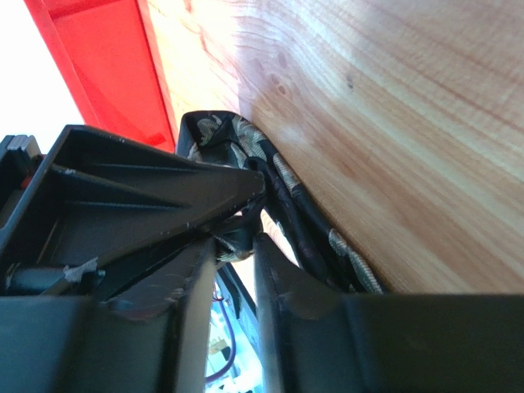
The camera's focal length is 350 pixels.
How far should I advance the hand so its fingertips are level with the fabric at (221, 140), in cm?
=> 5.3 cm
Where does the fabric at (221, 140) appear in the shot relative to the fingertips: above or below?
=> above
